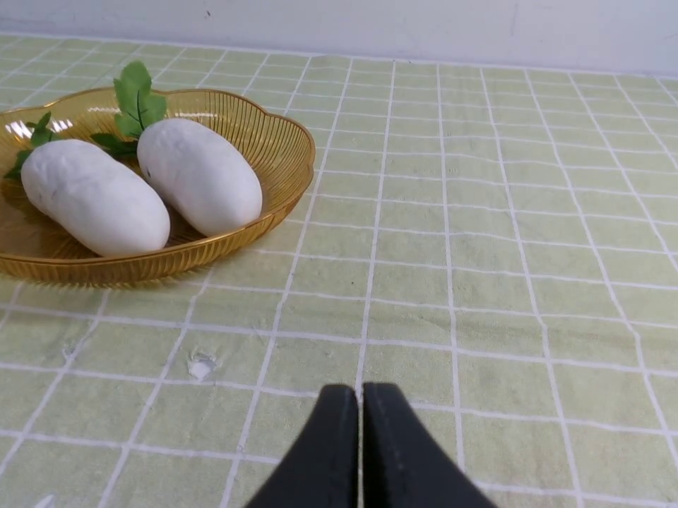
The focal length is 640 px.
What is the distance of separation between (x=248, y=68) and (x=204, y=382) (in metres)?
0.458

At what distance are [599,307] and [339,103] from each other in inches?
13.33

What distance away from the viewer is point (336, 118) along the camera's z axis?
589 mm

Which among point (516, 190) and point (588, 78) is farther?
point (588, 78)

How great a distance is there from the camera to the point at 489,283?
0.390 m

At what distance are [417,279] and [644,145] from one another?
295 mm

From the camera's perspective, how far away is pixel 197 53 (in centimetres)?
72.0

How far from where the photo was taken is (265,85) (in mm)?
648

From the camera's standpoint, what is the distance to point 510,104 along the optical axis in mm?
629

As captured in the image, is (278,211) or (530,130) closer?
(278,211)

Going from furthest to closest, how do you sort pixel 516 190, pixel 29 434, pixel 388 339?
pixel 516 190 > pixel 388 339 > pixel 29 434

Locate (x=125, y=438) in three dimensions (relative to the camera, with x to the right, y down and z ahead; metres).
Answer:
(-0.096, 0.083, 0.287)

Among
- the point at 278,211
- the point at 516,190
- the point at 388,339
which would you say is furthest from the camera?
the point at 516,190

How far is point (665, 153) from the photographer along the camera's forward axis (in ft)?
1.792

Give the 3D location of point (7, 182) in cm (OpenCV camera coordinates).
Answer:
(-22.8, -4.9, 44.5)

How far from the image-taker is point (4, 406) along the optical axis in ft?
0.986

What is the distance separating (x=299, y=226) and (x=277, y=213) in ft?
0.179

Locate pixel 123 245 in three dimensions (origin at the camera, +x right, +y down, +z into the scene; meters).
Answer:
(-0.122, -0.005, 0.366)

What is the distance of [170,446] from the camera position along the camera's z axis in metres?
0.284

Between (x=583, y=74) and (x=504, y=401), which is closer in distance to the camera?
(x=504, y=401)

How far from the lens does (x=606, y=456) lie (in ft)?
0.939

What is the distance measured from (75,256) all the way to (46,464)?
149 mm
